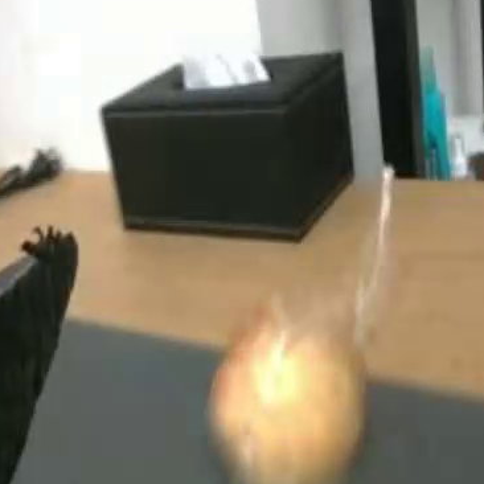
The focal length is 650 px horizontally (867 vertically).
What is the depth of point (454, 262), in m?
0.47
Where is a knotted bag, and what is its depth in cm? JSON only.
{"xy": [288, 415], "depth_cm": 30.7}
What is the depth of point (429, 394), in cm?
36.2
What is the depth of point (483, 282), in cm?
44.4
